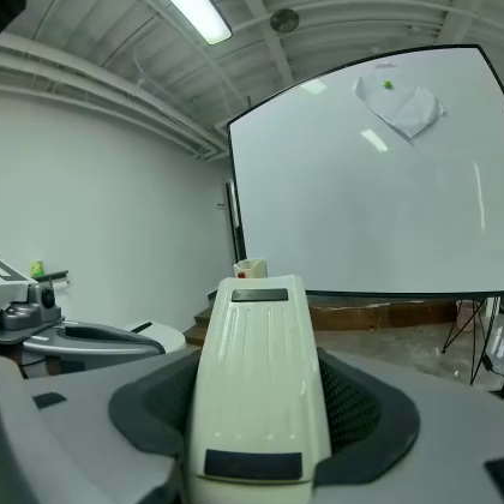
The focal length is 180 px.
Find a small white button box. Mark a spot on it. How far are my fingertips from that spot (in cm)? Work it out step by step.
Where the fingertips would meet: at (249, 343), depth ≈ 10.7 cm
Small white button box: at (251, 269), depth ≈ 78.3 cm
Ahead = object depth − fingertip depth = 78.3 − 10.7 = 67.6 cm
Right of the fingertips ≈ -3.4 cm
Down from the fingertips ≈ -0.4 cm
Straight-line distance = √(ahead² + right² + down²) = √(67.6² + (-3.4)² + (-0.4)²) = 67.7 cm
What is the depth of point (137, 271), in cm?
165.3
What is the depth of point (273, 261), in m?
0.830
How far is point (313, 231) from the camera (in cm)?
69.2
